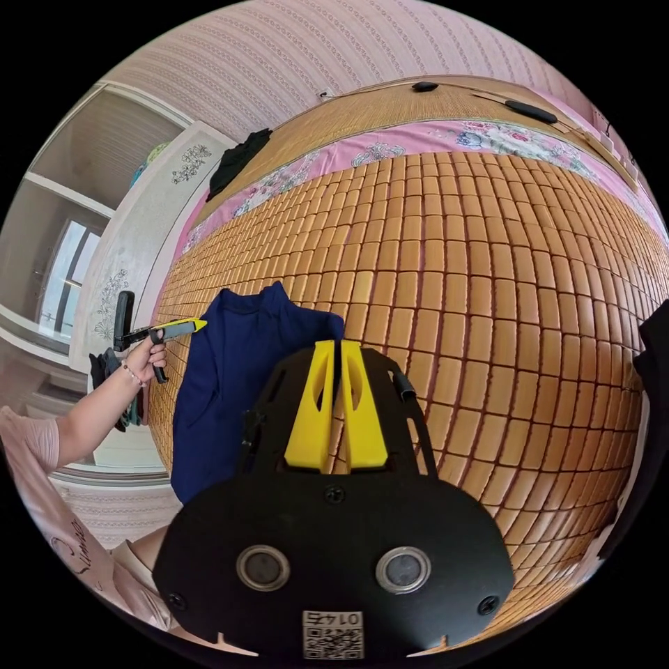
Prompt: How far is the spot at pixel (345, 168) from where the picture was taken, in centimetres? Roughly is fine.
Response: It's about 29 cm away.

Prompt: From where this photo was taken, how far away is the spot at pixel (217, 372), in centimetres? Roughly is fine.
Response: Maybe 31 cm.

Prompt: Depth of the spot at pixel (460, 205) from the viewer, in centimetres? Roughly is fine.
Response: About 17 cm from the camera.

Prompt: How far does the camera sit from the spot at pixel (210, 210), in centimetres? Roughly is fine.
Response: 76 cm, roughly.

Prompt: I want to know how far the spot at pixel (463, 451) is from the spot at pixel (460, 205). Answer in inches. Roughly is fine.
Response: I get 10 in.

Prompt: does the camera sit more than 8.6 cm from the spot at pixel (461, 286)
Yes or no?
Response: yes

